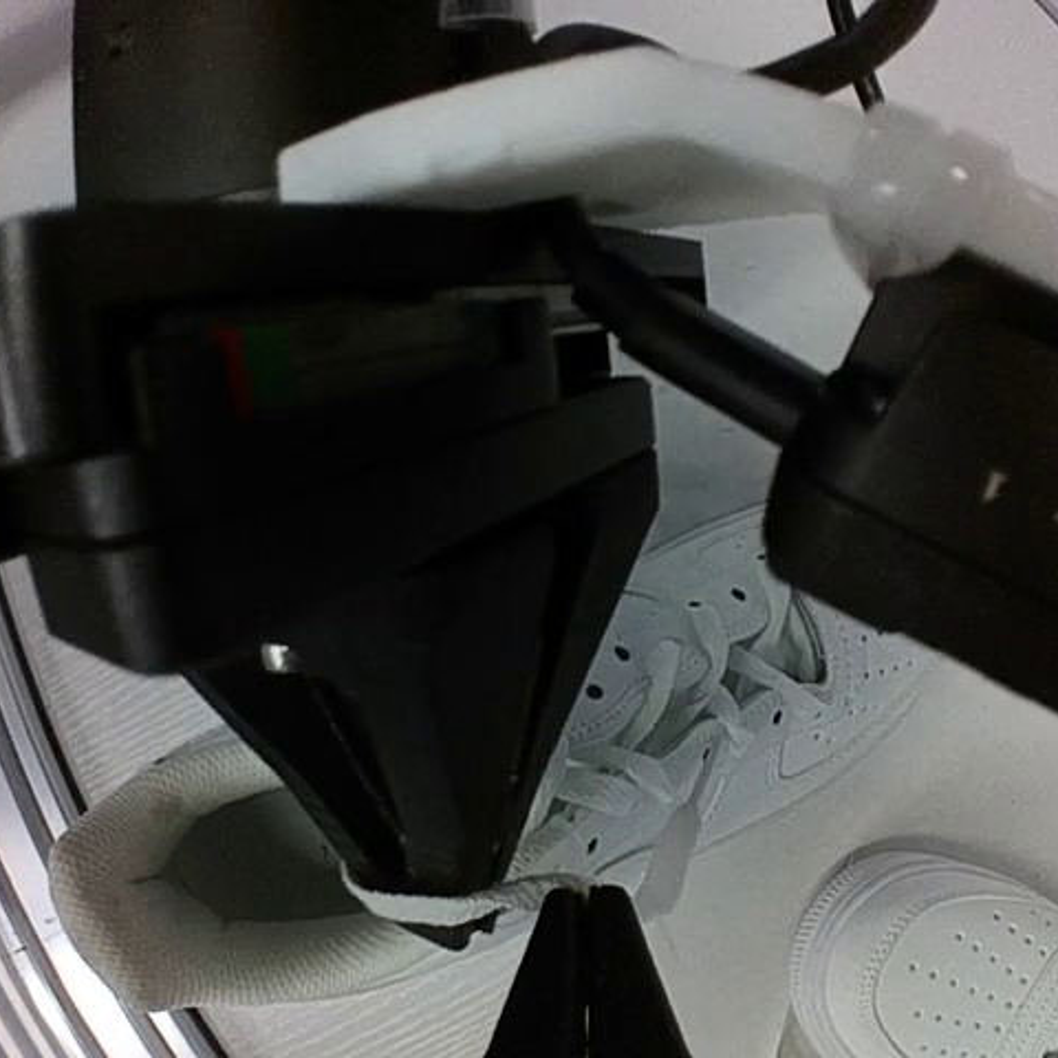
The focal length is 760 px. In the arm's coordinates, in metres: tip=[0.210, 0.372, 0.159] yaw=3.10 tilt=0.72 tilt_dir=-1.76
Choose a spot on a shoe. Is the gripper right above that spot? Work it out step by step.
Shoe: pixel (735, 695)
Where the gripper would land: (565, 841)
Offset right in the image: about 0.046 m
Offset up in the image: about 0.032 m
Image right, in the arm's axes = (cos(yaw), sin(yaw)) = (cos(3.10), sin(3.10)) = (-0.999, 0.042)
Image up, in the arm's axes = (-sin(yaw), cos(yaw)) = (-0.042, -0.999)
Move = offset right * image right + offset up * image up = 0.046 * (-0.999, 0.042) + 0.032 * (-0.042, -0.999) = (-0.047, -0.030) m
New position = tip + move = (0.210, 0.372) + (-0.047, -0.030) = (0.163, 0.342) m
Distance to move = sqrt((-0.047)^2 + (-0.030)^2) = 0.056 m
Lined up (within 0.02 m)? 0.056 >= 0.02, so no
